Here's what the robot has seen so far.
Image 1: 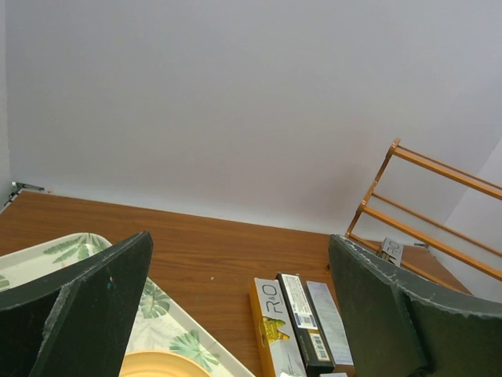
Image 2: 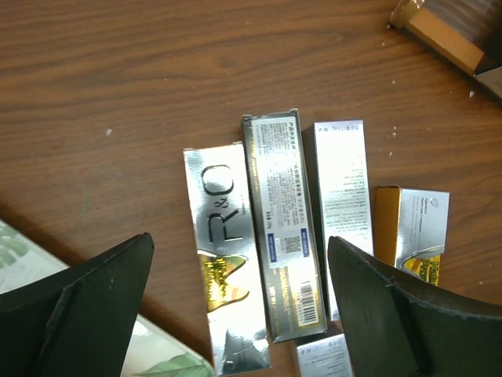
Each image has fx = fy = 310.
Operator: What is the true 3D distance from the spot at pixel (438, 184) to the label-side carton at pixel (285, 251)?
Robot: That's roughly 181 millimeters.
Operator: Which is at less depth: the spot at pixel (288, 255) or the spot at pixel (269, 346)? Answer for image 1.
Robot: Should be the spot at pixel (269, 346).
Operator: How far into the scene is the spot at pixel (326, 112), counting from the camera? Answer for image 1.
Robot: Somewhere near 716 millimeters.
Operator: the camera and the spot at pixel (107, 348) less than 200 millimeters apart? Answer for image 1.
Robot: yes
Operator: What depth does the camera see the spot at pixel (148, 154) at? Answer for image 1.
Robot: 685 millimeters from the camera.
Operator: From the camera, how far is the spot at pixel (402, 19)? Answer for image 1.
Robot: Approximately 645 millimeters.
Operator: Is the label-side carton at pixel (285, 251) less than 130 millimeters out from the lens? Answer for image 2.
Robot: no
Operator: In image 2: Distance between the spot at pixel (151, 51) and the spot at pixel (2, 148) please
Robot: About 153 millimeters, straight-line.
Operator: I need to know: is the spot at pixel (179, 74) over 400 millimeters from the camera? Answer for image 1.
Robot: yes
